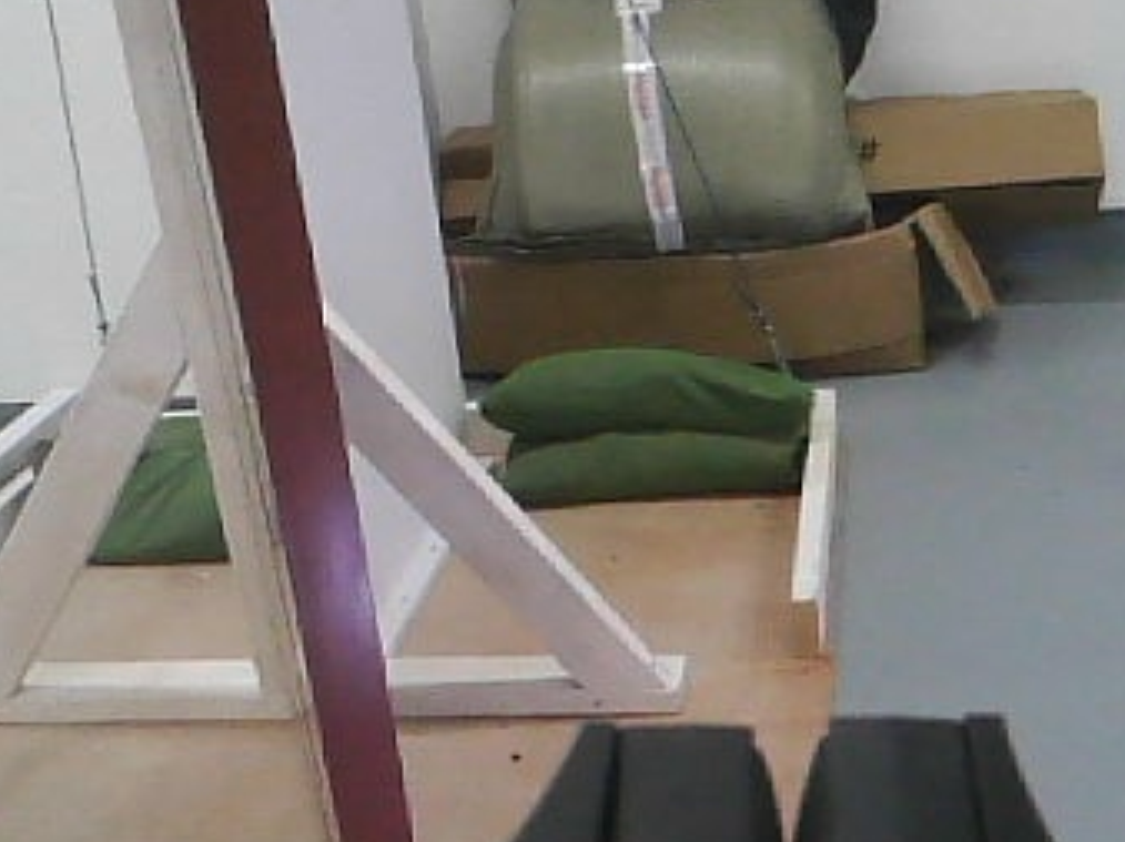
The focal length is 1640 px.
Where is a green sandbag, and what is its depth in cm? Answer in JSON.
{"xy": [580, 391], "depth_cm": 230.2}
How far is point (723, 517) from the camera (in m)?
2.257
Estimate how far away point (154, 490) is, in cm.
231.8
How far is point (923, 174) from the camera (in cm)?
289.6
